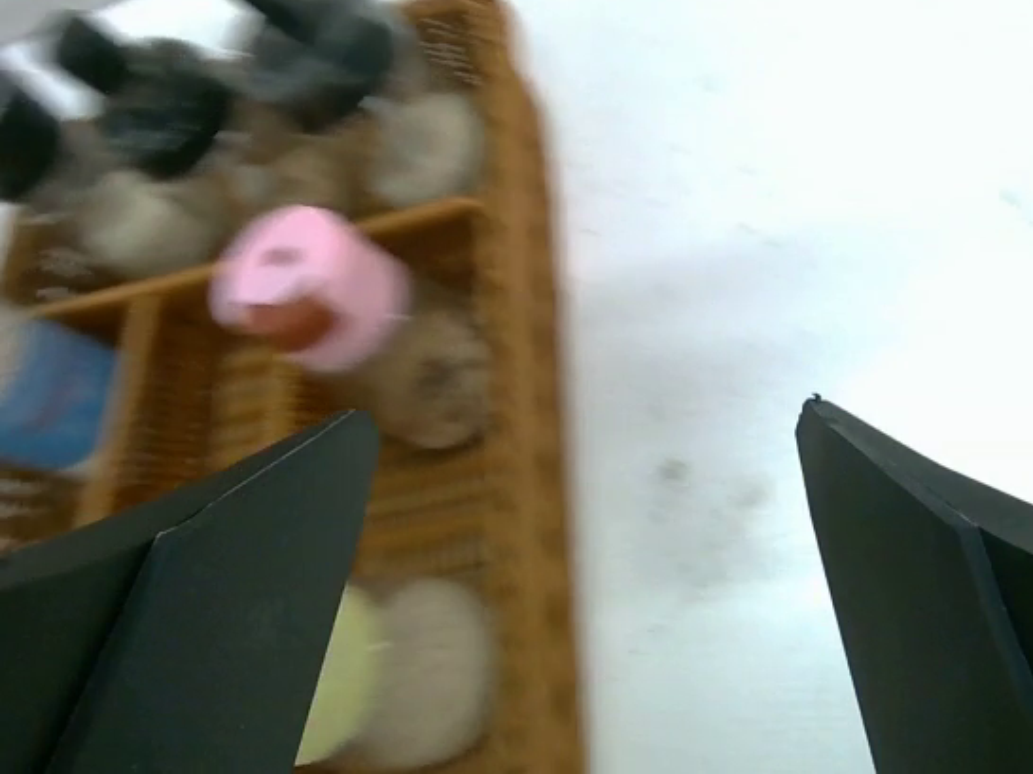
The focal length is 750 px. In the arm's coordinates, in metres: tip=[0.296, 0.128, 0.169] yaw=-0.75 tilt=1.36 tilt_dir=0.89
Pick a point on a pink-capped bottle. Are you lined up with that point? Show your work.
Pink-capped bottle: pixel (299, 282)
Going straight down, the gripper lands at: (729, 550)
Gap right in the image ≈ -0.103 m
Gap up in the image ≈ 0.067 m
Image right, in the arm's axes = (cos(yaw), sin(yaw)) = (cos(-0.75), sin(-0.75)) = (0.732, -0.682)
Image up, in the arm's axes = (-sin(yaw), cos(yaw)) = (0.682, 0.732)
Move = gap right * image right + gap up * image up = -0.103 * (0.732, -0.682) + 0.067 * (0.682, 0.732) = (-0.030, 0.119) m
New position = tip + move = (0.296, 0.128) + (-0.030, 0.119) = (0.266, 0.247) m
Length of the move = sqrt((-0.030)^2 + 0.119^2) = 0.123 m
Lined up (within 0.02 m)? 0.123 >= 0.02, so no
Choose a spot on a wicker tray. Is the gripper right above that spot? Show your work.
Wicker tray: pixel (477, 517)
Going straight down, the gripper lands at: (729, 550)
Gap right in the image ≈ -0.098 m
Gap up in the image ≈ 0.018 m
Image right, in the arm's axes = (cos(yaw), sin(yaw)) = (cos(-0.75), sin(-0.75)) = (0.732, -0.682)
Image up, in the arm's axes = (-sin(yaw), cos(yaw)) = (0.682, 0.732)
Move = gap right * image right + gap up * image up = -0.098 * (0.732, -0.682) + 0.018 * (0.682, 0.732) = (-0.059, 0.080) m
New position = tip + move = (0.296, 0.128) + (-0.059, 0.080) = (0.237, 0.208) m
Length of the move = sqrt((-0.059)^2 + 0.080^2) = 0.099 m
Lined up (within 0.02 m)? 0.099 >= 0.02, so no
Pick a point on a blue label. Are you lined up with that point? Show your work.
Blue label: pixel (57, 390)
Going straight down, the gripper lands at: (729, 550)
Gap right in the image ≈ -0.252 m
Gap up in the image ≈ 0.065 m
Image right, in the arm's axes = (cos(yaw), sin(yaw)) = (cos(-0.75), sin(-0.75)) = (0.732, -0.682)
Image up, in the arm's axes = (-sin(yaw), cos(yaw)) = (0.682, 0.732)
Move = gap right * image right + gap up * image up = -0.252 * (0.732, -0.682) + 0.065 * (0.682, 0.732) = (-0.140, 0.219) m
New position = tip + move = (0.296, 0.128) + (-0.140, 0.219) = (0.156, 0.347) m
Length of the move = sqrt((-0.140)^2 + 0.219^2) = 0.260 m
Lined up (within 0.02 m)? 0.260 >= 0.02, so no
